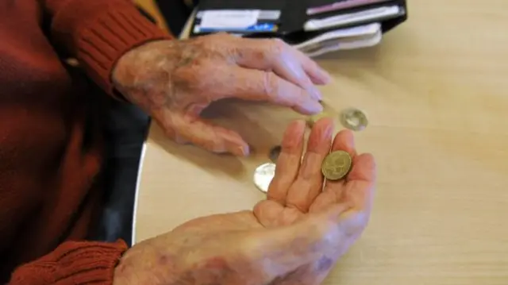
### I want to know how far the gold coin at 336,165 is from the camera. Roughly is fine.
717 mm

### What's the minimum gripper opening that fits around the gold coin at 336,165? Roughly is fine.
25 mm

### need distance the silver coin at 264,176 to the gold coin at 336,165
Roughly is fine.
67 mm

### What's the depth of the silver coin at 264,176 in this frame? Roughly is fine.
755 mm

